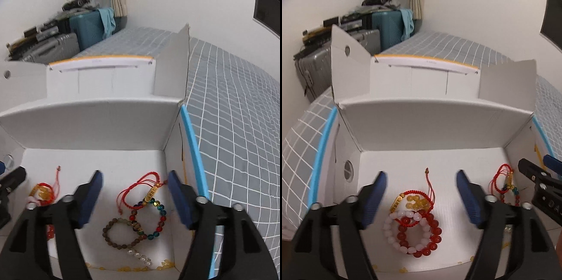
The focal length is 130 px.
Which would the camera see as farther away: the gold charm at (152,192) or the point at (139,27)? Answer: the point at (139,27)
Hey, which is nearer the camera, the grey grid-patterned bedspread at (241,112) or the point at (180,46)? Answer: the point at (180,46)
closest to cam between the point at (95,152) and the point at (83,105)? Answer: the point at (83,105)
does the point at (37,202) sit further than 30 centimetres away from the lens
(Y/N) Answer: N
the depth at the point at (199,105)? Answer: 34.7 centimetres
How far is it from the gold charm at (152,192) over to the grey grid-patterned bedspread at (241,112)? Answer: 41.2 centimetres
